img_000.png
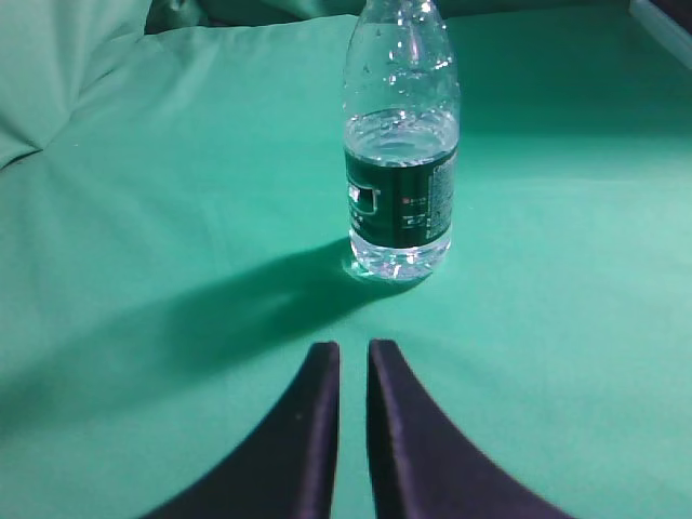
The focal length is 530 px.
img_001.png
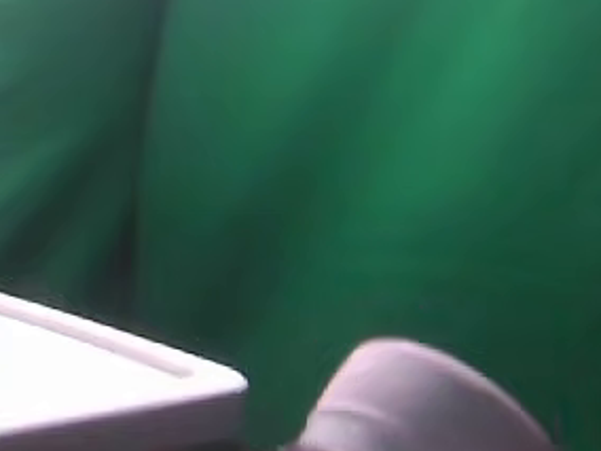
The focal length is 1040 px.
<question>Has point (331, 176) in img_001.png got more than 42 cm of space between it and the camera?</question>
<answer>yes</answer>
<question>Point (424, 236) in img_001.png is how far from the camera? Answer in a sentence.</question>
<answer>I'd say 53.7 cm.</answer>
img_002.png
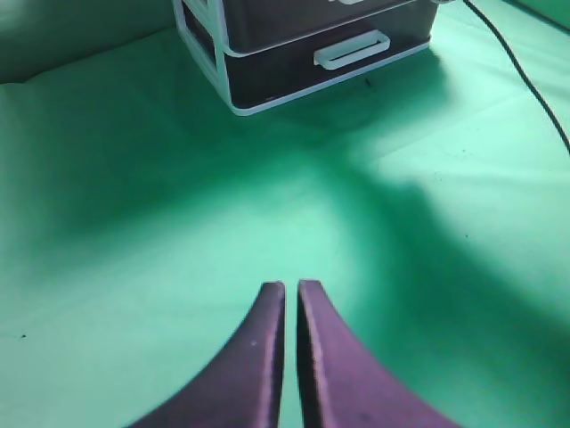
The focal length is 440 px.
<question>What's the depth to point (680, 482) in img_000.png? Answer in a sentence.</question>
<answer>The depth is 22.2 cm.</answer>
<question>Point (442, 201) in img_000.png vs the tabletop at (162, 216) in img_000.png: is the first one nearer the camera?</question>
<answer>yes</answer>
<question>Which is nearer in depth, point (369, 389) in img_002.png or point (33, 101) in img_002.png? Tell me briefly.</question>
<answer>Point (369, 389) in img_002.png, it seems.</answer>
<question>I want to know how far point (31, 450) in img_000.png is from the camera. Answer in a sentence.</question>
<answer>The camera is 25.5 cm from point (31, 450) in img_000.png.</answer>
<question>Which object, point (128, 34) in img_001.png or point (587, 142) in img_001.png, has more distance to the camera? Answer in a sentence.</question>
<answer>Point (128, 34) in img_001.png is the farther one.</answer>
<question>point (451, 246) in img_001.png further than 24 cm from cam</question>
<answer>yes</answer>
